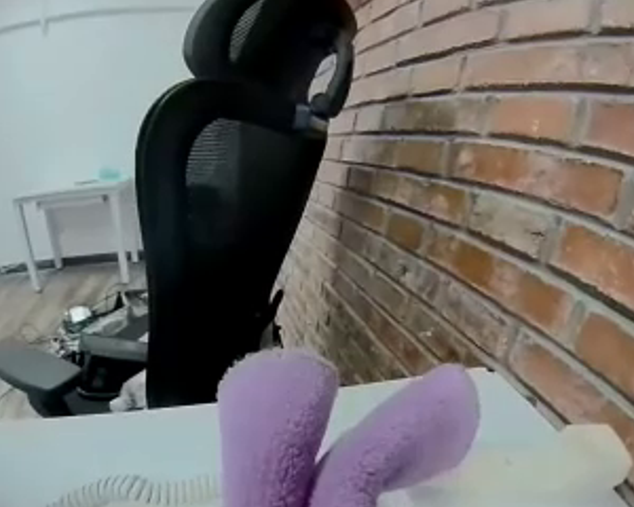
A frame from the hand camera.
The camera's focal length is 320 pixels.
Find the distance between the spot at (174,91) and the camera. Give it in mm. Just the number.
Answer:
264
Find the distance between the spot at (24,290) and the camera. Give it in mm. Just the number.
Answer:
2043
Find the distance between the spot at (324,258) and the camera. Give it in mm. Just the number.
Answer:
862
Find the distance between the spot at (442,167) and the camera. Give it in mm. Just the number.
Answer:
446
Find the distance between the spot at (360,476) and the camera. Give it in mm. Just the number.
Answer:
60
Find the distance between the spot at (100,364) and the camera. Give it in mm. Just the number.
Answer:
619
So how far away from us is the spot at (394,497) in this picture in mm? Just the number.
Answer:
164
